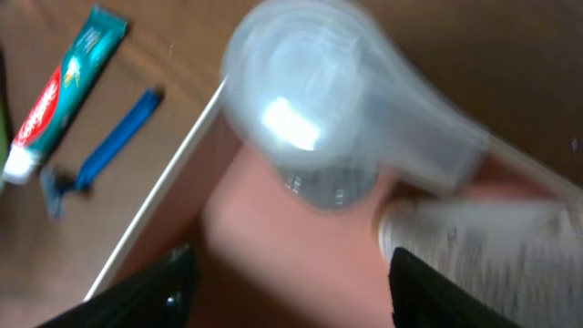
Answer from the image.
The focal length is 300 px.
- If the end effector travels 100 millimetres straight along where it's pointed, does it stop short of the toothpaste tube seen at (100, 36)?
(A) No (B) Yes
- (B) Yes
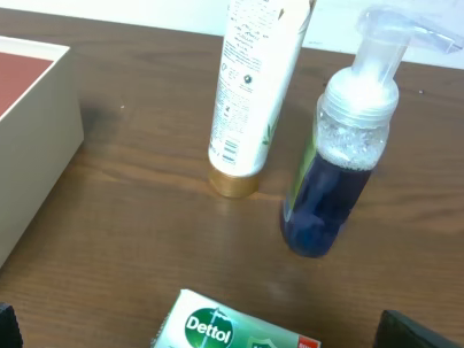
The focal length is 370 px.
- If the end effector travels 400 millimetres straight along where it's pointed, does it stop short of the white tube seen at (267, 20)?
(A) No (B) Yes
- (A) No
